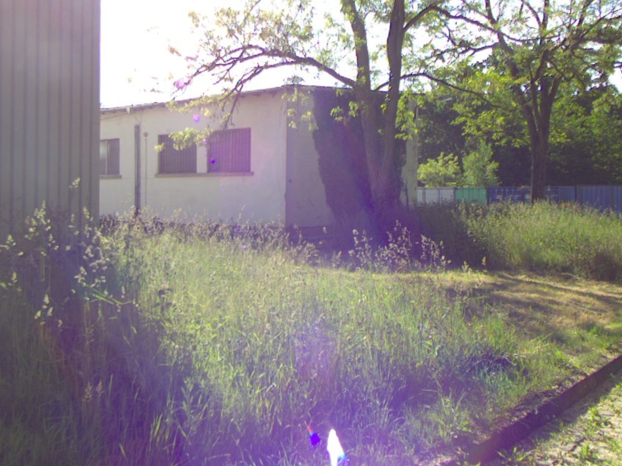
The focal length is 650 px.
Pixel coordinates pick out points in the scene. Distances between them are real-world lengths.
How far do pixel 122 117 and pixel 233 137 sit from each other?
510cm

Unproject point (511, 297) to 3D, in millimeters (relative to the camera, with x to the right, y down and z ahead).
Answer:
(2793, 869, 9750)

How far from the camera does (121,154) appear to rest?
22.8 metres

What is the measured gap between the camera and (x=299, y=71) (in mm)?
16013

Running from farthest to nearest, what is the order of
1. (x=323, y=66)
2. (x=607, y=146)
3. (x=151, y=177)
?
(x=607, y=146) → (x=151, y=177) → (x=323, y=66)

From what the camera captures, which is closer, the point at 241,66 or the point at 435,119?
the point at 241,66

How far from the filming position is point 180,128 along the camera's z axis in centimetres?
2133

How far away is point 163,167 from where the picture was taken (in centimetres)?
2200

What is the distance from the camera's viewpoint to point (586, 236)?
14572 millimetres

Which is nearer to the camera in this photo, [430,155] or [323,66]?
[323,66]

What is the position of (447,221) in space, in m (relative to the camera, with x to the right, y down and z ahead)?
(3.18, -0.29, 16.13)

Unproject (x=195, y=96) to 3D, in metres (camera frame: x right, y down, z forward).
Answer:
(-2.99, -3.39, 16.44)

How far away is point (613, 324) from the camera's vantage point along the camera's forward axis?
8.66 m

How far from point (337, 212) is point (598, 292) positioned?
1125 cm

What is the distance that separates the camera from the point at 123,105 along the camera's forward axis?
2222 centimetres

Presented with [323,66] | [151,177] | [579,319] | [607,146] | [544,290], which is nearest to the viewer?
[579,319]

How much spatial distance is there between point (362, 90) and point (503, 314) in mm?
10589

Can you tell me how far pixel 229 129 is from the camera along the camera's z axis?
20.3m

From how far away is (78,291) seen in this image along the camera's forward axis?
4.59 m

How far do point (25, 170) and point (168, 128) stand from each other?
1387cm

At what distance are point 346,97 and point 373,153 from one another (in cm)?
405

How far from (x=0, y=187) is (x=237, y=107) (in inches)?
504

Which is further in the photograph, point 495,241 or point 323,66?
point 323,66
